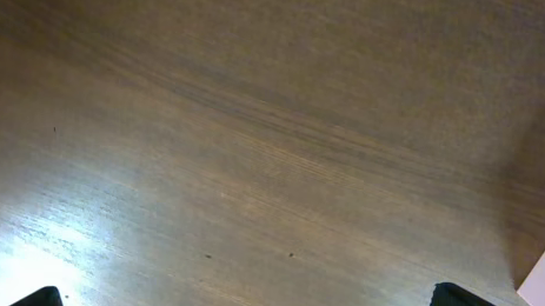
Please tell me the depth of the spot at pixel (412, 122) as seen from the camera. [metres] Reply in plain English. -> The z-distance from the camera to the spot at pixel (412, 122) is 0.344 m.
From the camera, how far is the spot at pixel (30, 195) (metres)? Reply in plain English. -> The depth of the spot at pixel (30, 195) is 0.405 m.
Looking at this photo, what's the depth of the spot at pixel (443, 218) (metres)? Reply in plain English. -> The spot at pixel (443, 218) is at a depth of 0.350 m.
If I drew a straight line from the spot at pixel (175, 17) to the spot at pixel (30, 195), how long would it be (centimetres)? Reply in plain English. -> The 3D distance between the spot at pixel (175, 17) and the spot at pixel (30, 195) comes to 25.3 cm.
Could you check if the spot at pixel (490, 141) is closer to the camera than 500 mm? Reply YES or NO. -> YES.
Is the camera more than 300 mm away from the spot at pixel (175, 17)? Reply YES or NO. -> YES.
